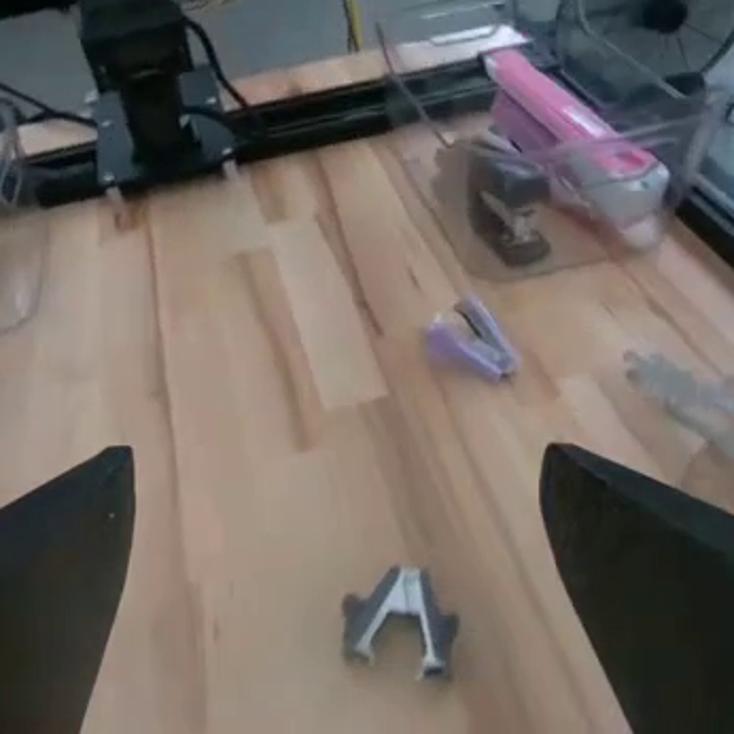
Query: Pushing the pink stapler rightward: does that bring it nearer the image centre?
Result: no
Query: Would you need to add to the pink stapler's x-coordinate to reach the centre's x?
Result: no
